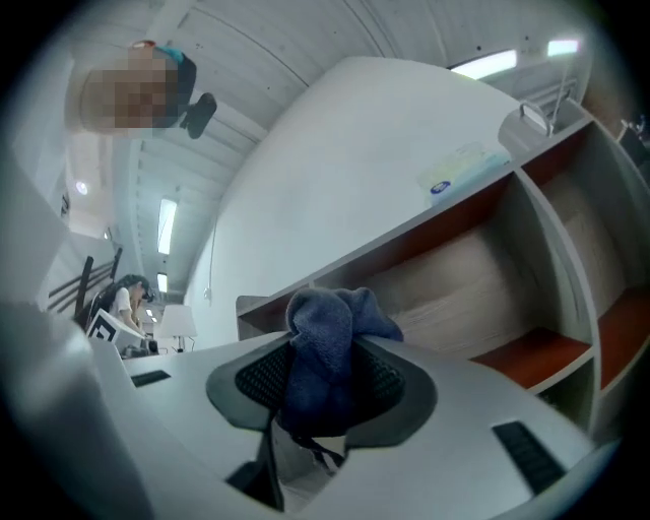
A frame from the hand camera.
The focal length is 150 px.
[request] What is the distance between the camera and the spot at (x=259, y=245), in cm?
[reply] 67.6 centimetres.
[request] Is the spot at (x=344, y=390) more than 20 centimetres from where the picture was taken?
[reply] No.
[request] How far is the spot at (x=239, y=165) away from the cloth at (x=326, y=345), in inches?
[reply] 87.1 inches.
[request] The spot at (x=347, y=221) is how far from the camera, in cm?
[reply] 38.4 centimetres.
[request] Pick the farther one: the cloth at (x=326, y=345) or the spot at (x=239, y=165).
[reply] The spot at (x=239, y=165).
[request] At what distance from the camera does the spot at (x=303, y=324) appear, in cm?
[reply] 9.3 centimetres.
